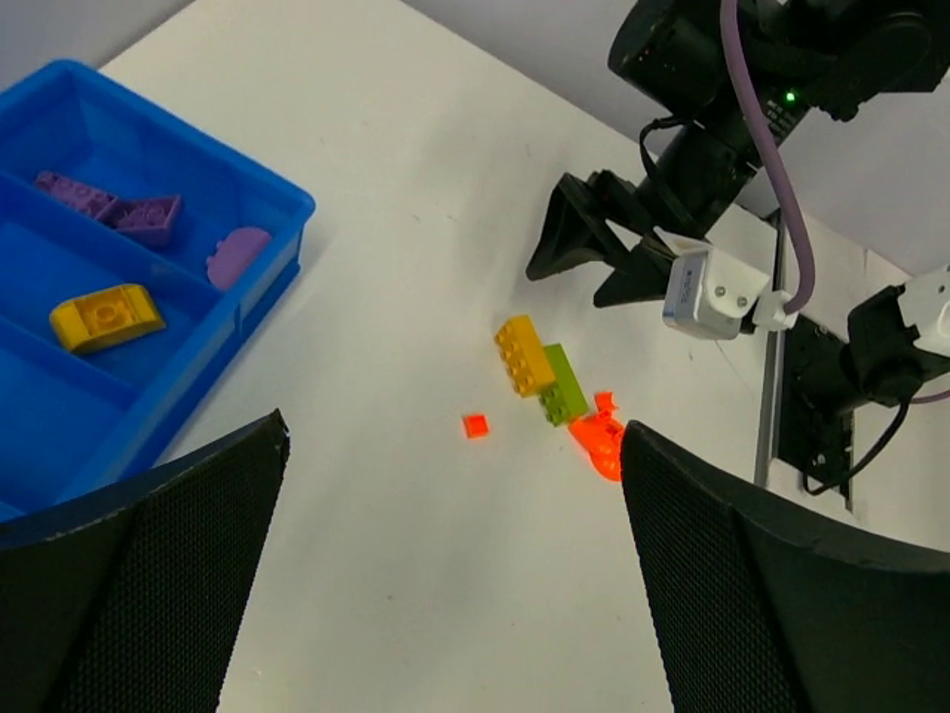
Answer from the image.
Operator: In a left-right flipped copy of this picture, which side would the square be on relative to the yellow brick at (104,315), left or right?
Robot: left
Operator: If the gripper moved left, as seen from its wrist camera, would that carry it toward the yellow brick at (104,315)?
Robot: yes
